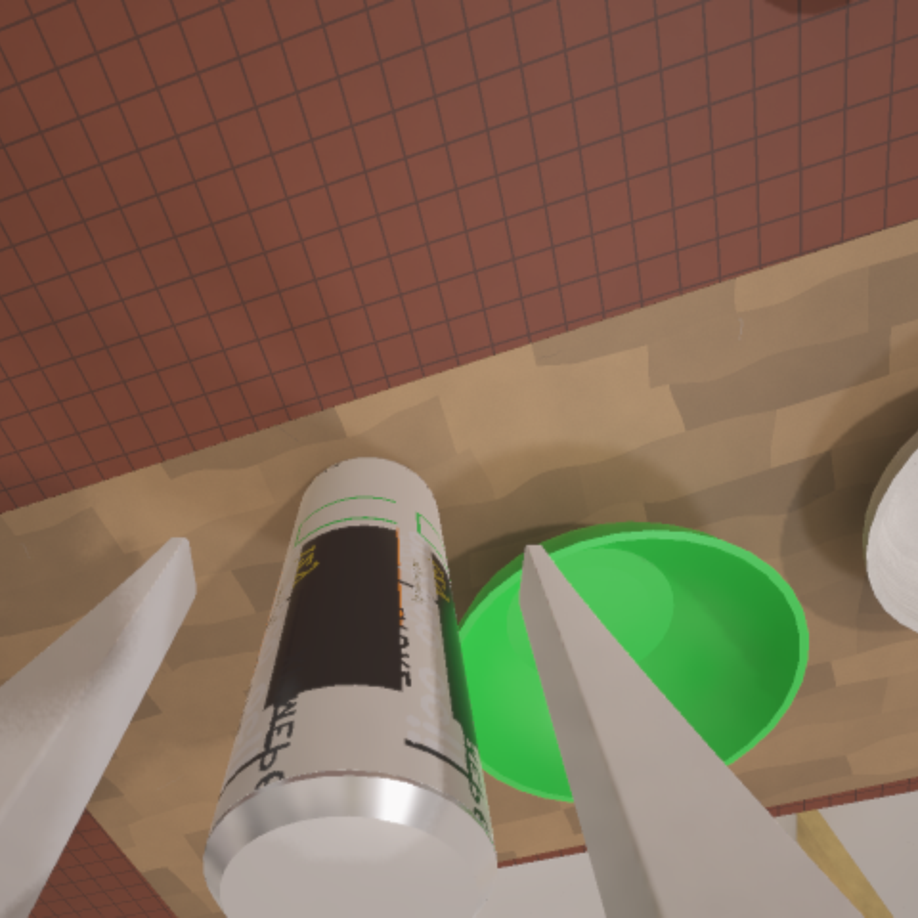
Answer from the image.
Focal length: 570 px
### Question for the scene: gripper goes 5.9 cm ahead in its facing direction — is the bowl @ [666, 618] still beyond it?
Yep

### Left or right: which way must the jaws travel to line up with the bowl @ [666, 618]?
Right

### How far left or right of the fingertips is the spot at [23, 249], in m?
0.111 m left

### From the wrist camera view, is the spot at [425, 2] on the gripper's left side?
Nope

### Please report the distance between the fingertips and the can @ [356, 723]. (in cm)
Approximately 3.7 cm

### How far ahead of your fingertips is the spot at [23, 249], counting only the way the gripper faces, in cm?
Approximately 8.1 cm

